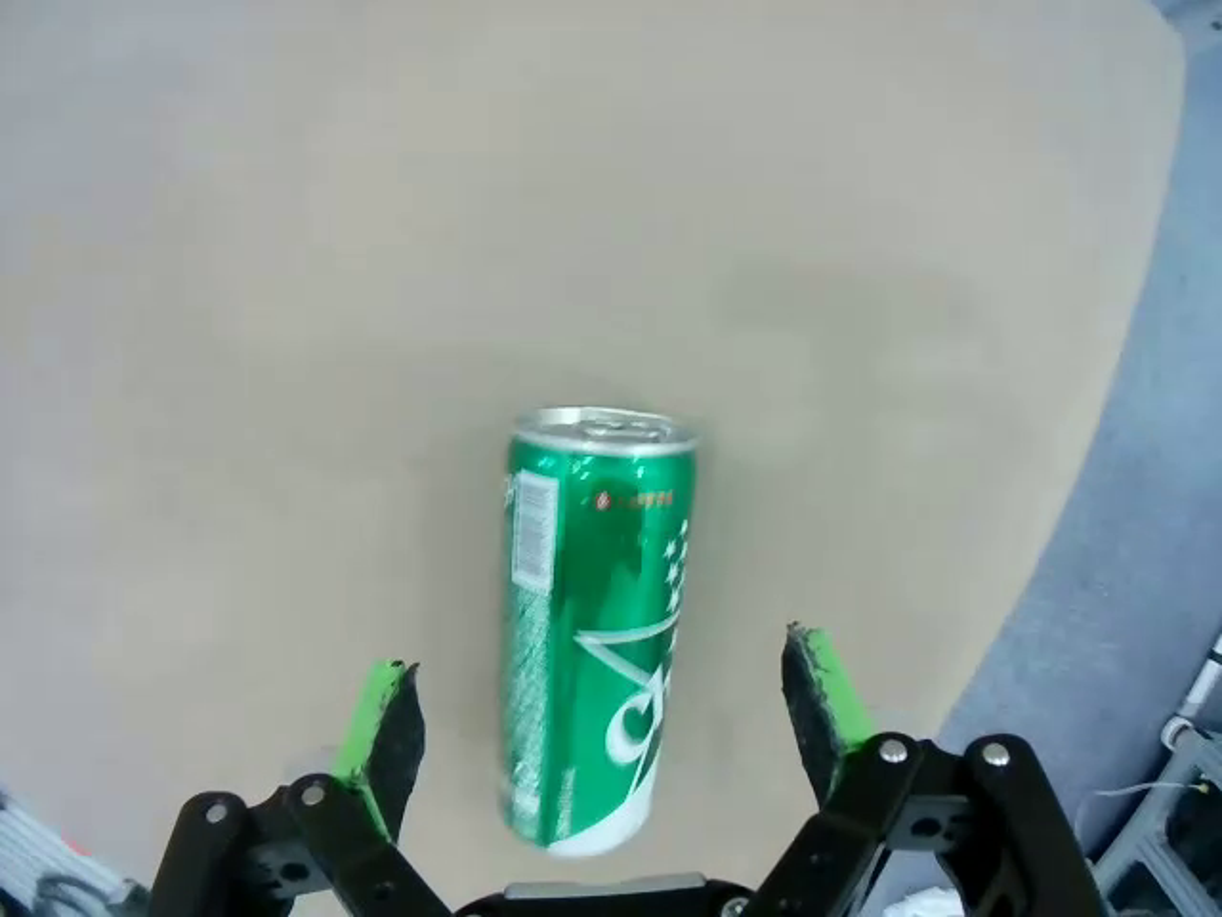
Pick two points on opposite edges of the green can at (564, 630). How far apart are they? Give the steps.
Physical span ≈ 4.6 cm
Edge pixels: (505, 627), (674, 636)
Span in the image = √((674 - 505)² + (636 - 627)²) = 169 px
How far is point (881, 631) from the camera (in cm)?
23.3
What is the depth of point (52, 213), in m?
0.202
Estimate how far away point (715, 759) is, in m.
0.246
